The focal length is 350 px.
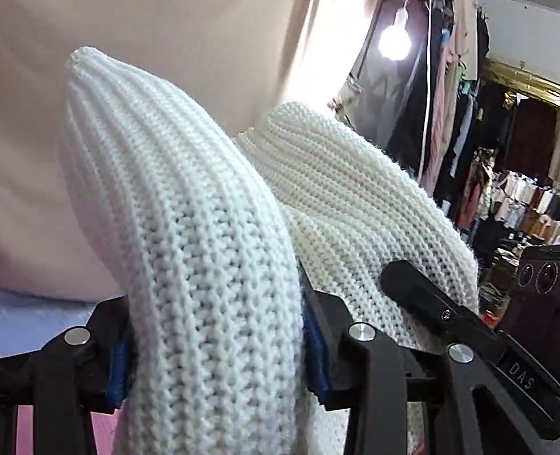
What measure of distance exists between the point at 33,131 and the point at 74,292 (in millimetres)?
395

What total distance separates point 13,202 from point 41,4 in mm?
414

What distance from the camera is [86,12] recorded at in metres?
0.491

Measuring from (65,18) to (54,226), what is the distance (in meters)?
0.443

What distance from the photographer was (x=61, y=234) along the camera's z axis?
2.155 ft

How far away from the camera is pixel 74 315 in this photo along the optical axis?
70.8cm

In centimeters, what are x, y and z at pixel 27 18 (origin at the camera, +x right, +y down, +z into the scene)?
(-45.1, -37.7, 42.6)

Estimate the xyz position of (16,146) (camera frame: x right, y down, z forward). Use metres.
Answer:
(-0.522, -0.151, 0.537)

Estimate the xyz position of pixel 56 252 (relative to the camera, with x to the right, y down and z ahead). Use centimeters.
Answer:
(-49.3, 7.0, 66.4)

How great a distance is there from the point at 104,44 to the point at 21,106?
21.1cm

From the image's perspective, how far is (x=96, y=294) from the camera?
753 mm

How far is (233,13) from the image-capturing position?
0.675m

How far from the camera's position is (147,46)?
0.600m

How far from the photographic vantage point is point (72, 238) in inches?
26.48

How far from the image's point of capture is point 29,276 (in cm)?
65.2

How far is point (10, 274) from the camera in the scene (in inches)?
24.82
